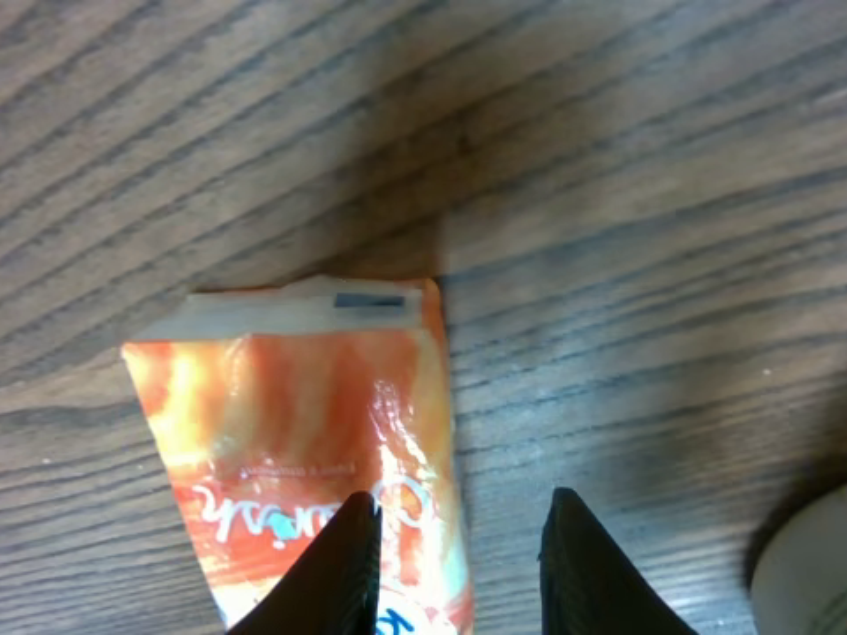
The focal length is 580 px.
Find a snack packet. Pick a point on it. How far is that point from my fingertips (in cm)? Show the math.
Where the fingertips would meet: at (446, 522), depth: about 9.5 cm
Snack packet: at (292, 380), depth: about 9.0 cm
Forward = object depth - fingertip depth = 9.0 - 9.5 = -0.5 cm
Right of the fingertips: about -2.4 cm
Down from the fingertips: about -2.4 cm
Distance = sqrt(forward^2 + right^2 + down^2) = sqrt((-0.5)^2 + (-2.4)^2 + (-2.4)^2) = 3.4 cm
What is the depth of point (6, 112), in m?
0.10
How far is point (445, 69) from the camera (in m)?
0.09
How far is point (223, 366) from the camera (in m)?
0.09
